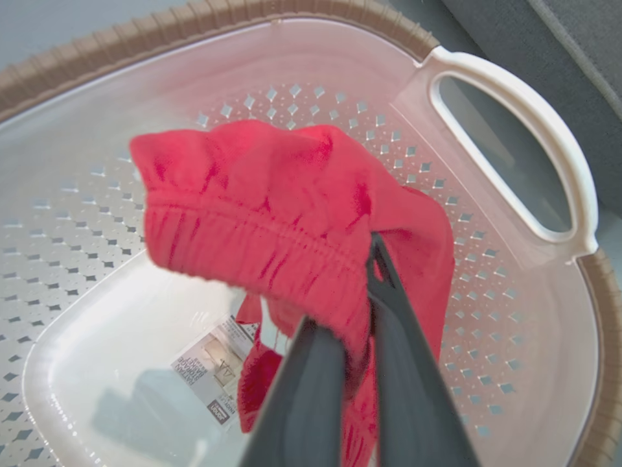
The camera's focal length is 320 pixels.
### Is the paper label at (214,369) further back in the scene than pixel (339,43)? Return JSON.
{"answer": true}

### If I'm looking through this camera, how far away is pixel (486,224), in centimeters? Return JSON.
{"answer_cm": 15.4}

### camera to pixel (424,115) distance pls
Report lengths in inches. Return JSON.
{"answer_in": 5.9}

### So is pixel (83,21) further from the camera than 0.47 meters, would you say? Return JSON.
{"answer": false}

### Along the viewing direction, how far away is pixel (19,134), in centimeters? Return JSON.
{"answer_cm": 11.4}

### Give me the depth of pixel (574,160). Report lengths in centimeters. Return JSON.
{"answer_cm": 9.9}

